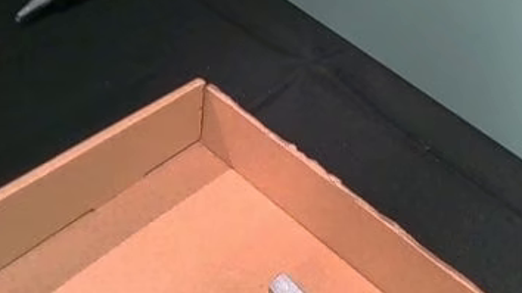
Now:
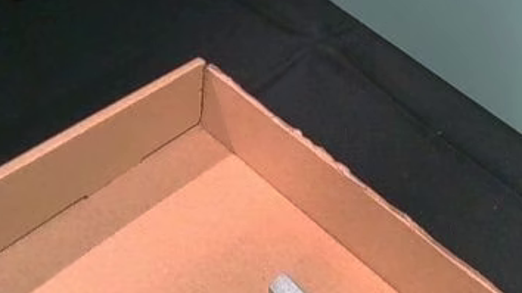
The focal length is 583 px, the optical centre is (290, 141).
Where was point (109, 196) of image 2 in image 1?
[115, 209]
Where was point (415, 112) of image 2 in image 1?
[404, 128]
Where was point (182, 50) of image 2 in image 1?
[182, 71]
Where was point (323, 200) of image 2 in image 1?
[317, 211]
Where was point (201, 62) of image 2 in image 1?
[201, 82]
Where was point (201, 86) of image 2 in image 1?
[201, 104]
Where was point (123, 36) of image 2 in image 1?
[126, 58]
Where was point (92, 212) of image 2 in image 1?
[99, 224]
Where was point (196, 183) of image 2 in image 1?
[197, 196]
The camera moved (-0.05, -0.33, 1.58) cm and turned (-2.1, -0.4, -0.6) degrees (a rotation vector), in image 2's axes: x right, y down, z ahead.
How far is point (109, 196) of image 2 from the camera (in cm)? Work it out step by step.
Match in image 1: (115, 209)
Lens distortion: small
With the camera's turn undone = (115, 209) rotated by (2.1, 0.4, 0.6) degrees = (119, 186)
Disparity in x = 119 - 109 = 10 px
Pixels from centre = 119 - 290 = -171 px
Depth = (focal length × move right - pixels from centre × move ahead) / disparity = (583 × (-0.05) - (-171) × 1.58) / 10 = (-29.15 - (-270.18)) / 10 = 241.03 / 10 = 24.1 cm
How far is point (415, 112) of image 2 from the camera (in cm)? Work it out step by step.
Match in image 1: (404, 128)
Lens distortion: small
With the camera's turn undone = (404, 128) rotated by (2.1, 0.4, 0.6) degrees = (409, 108)
Disparity in x = 409 - 415 = -6 px, too small to triangulate
Estimated depth ≈ 31.9 cm
